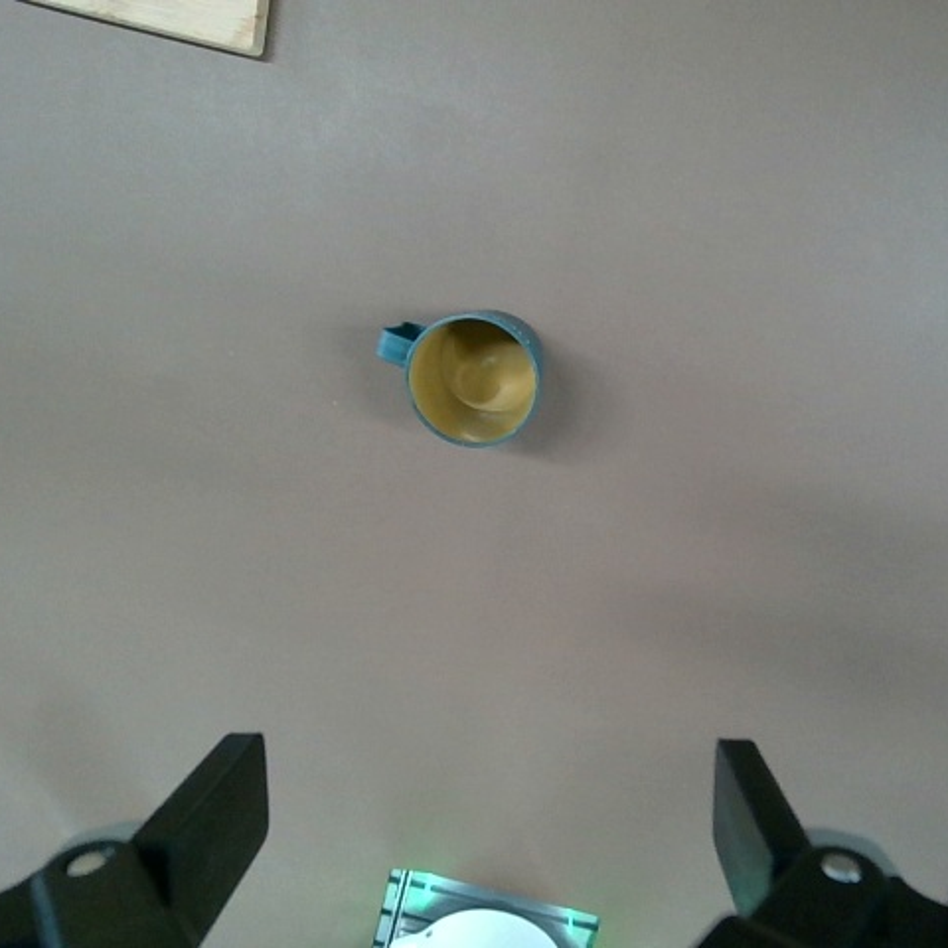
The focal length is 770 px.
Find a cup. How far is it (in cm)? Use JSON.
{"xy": [471, 364], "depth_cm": 55.9}
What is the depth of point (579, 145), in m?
0.513
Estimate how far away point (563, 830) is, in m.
0.665
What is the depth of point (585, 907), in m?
0.687
